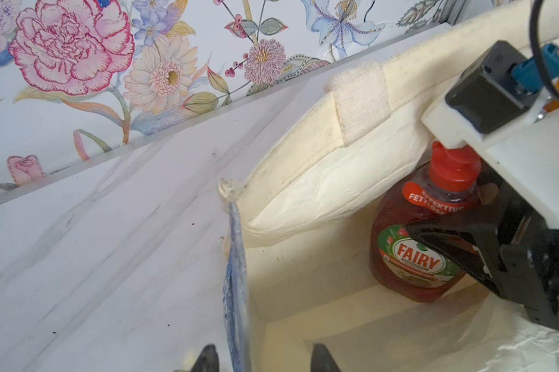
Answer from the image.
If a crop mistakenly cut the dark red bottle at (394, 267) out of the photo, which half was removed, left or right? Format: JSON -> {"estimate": "right"}
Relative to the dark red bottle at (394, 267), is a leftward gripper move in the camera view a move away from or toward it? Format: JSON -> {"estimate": "away from"}
